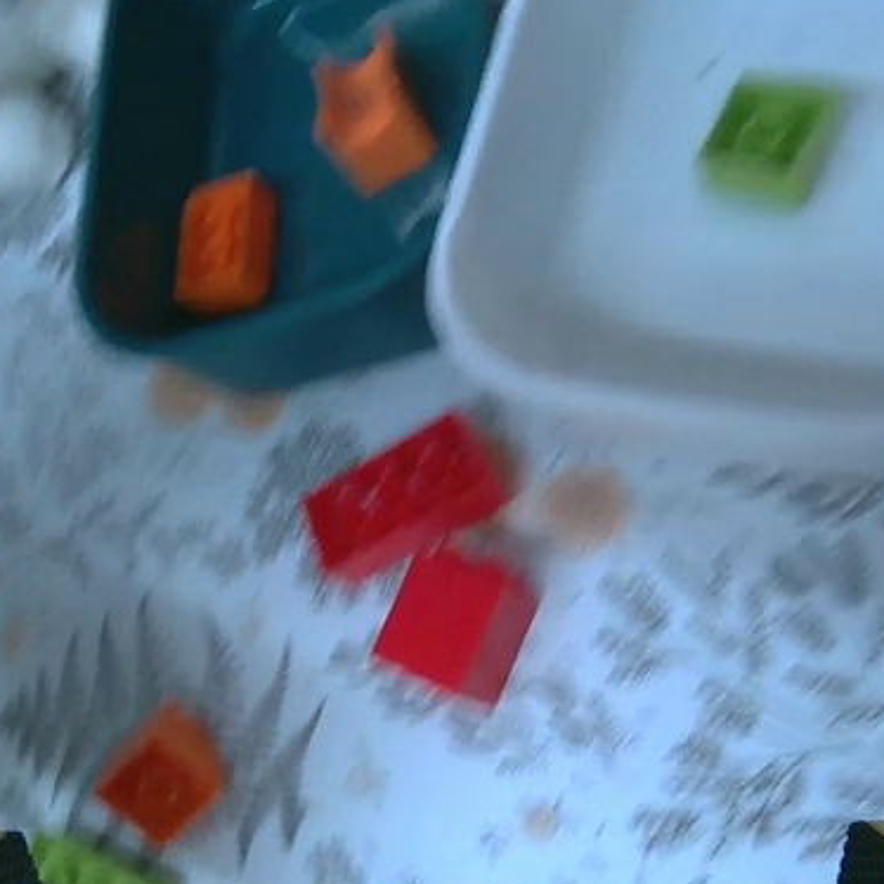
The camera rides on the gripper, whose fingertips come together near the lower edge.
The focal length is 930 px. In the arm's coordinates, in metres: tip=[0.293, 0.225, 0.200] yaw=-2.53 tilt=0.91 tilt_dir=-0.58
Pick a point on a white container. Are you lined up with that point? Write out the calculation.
White container: pixel (852, 332)
Spot straight below the gripper: (727, 880)
Error right in the picture ≈ 0.058 m
Error up in the picture ≈ 0.152 m
Picture right, in the arm's axes = (cos(yaw), sin(yaw)) = (cos(-2.53), sin(-2.53)) = (-0.819, -0.574)
Picture up, in the arm's axes = (-sin(yaw), cos(yaw)) = (0.574, -0.819)
Move = error right * picture right + error up * picture up = 0.058 * (-0.819, -0.574) + 0.152 * (0.574, -0.819) = (0.040, -0.158) m
Target = tip + move = (0.293, 0.225) + (0.040, -0.158) = (0.333, 0.067) m
Length of the move = sqrt(0.040^2 + (-0.158)^2) = 0.163 m
Lined up (within 0.02 m)? 0.163 >= 0.02, so no
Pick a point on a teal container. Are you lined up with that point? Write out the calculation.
Teal container: pixel (216, 41)
Spot straight below the gripper: (727, 880)
Error right in the picture ≈ -0.181 m
Error up in the picture ≈ 0.371 m
Picture right, in the arm's axes = (cos(yaw), sin(yaw)) = (cos(-2.53), sin(-2.53)) = (-0.819, -0.574)
Picture up, in the arm's axes = (-sin(yaw), cos(yaw)) = (0.574, -0.819)
Move = error right * picture right + error up * picture up = -0.181 * (-0.819, -0.574) + 0.371 * (0.574, -0.819) = (0.361, -0.200) m
Target = tip + move = (0.293, 0.225) + (0.361, -0.200) = (0.654, 0.025) m
Length of the move = sqrt(0.361^2 + (-0.200)^2) = 0.413 m
Lined up (within 0.02 m)? 0.413 >= 0.02, so no
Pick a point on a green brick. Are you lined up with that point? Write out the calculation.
Green brick: pixel (767, 147)
Spot straight below the gripper: (727, 880)
Error right in the picture ≈ 0.044 m
Error up in the picture ≈ 0.207 m
Picture right, in the arm's axes = (cos(yaw), sin(yaw)) = (cos(-2.53), sin(-2.53)) = (-0.819, -0.574)
Picture up, in the arm's axes = (-sin(yaw), cos(yaw)) = (0.574, -0.819)
Move = error right * picture right + error up * picture up = 0.044 * (-0.819, -0.574) + 0.207 * (0.574, -0.819) = (0.083, -0.195) m
Target = tip + move = (0.293, 0.225) + (0.083, -0.195) = (0.376, 0.030) m
Length of the move = sqrt(0.083^2 + (-0.195)^2) = 0.212 m
Lined up (within 0.02 m)? 0.212 >= 0.02, so no
